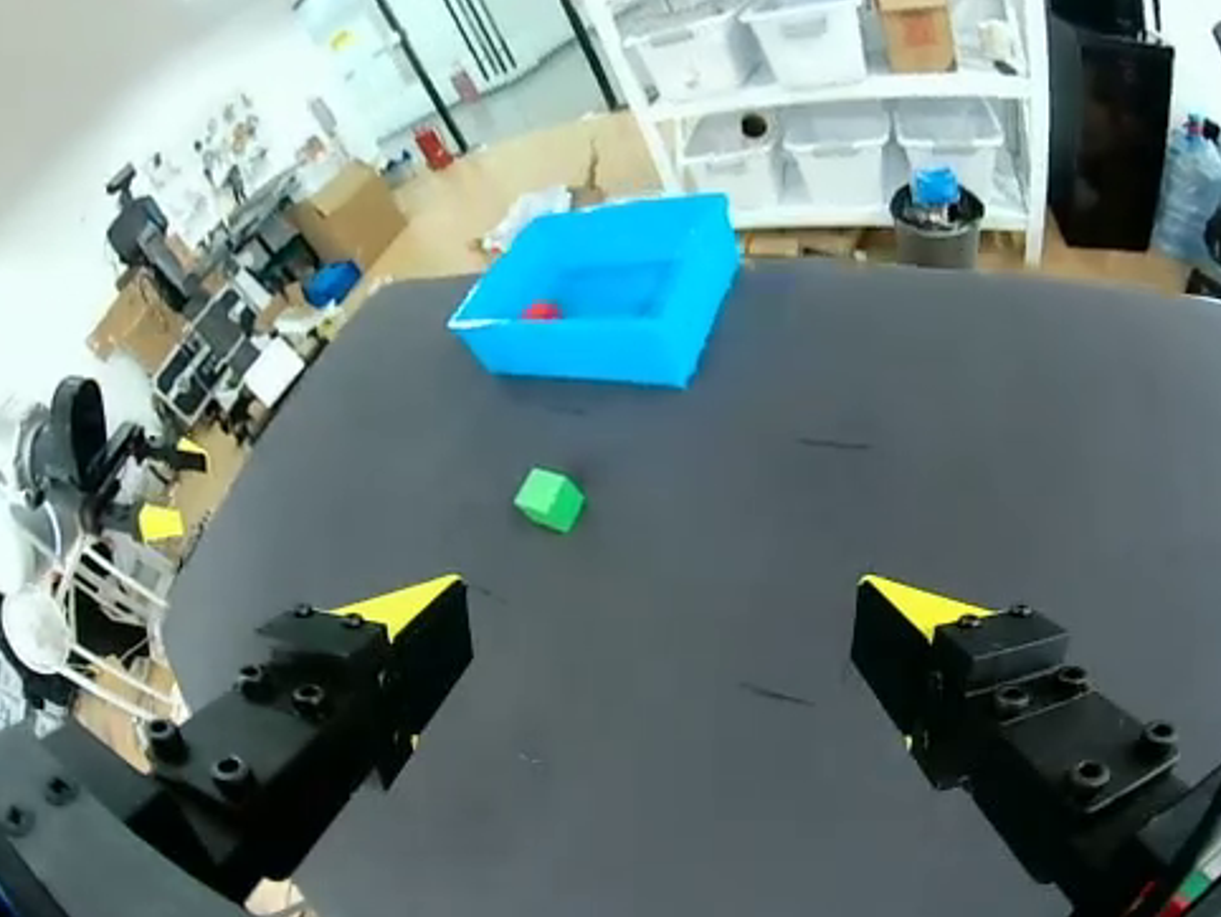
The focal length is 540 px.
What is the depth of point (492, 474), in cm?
41.5
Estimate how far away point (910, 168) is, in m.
1.285
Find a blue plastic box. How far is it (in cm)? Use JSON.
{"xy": [639, 274], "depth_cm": 52.0}
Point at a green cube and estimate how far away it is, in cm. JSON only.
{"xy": [548, 497], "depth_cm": 34.3}
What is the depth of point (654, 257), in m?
0.516
